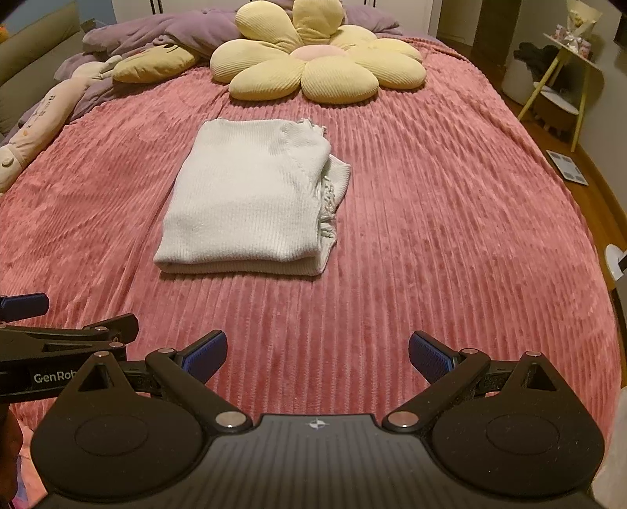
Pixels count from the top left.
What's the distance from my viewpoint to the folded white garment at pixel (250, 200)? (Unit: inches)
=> Approximately 12.4 in.
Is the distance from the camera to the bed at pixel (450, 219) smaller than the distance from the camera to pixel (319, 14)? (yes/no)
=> Yes.
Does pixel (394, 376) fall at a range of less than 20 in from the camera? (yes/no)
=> Yes.
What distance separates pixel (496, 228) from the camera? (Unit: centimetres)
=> Approximately 33.4 cm.
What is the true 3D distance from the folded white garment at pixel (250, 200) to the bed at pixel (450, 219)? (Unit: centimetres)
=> Approximately 24.4 cm.
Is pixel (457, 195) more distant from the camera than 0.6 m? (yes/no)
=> No.
